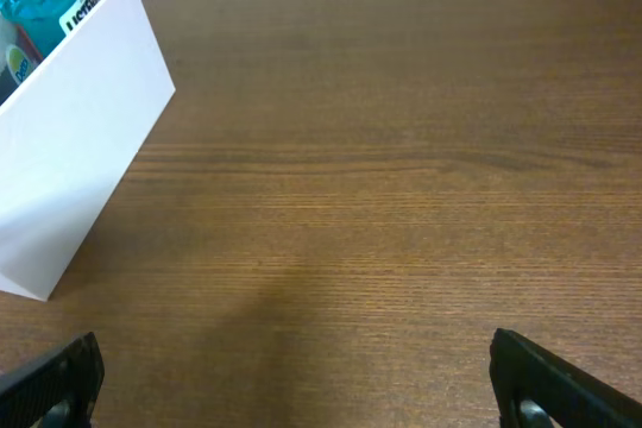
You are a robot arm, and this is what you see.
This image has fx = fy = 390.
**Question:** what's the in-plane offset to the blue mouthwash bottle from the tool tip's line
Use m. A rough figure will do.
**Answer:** 0.13 to the left; 0.08 up

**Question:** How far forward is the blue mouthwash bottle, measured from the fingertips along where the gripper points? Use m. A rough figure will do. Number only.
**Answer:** 0.15

